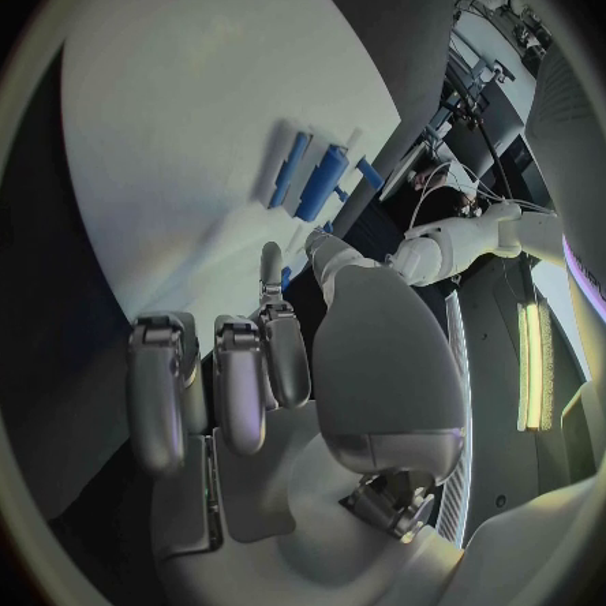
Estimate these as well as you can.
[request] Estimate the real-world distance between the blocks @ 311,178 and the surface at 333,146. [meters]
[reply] 0.027 meters
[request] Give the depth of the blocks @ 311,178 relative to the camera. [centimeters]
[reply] 13.3 centimeters
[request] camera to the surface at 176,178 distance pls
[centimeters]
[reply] 6.6 centimeters
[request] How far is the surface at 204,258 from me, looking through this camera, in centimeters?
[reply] 12.8 centimeters
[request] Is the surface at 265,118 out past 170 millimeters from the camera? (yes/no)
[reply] no
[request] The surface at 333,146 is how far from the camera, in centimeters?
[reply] 11.8 centimeters
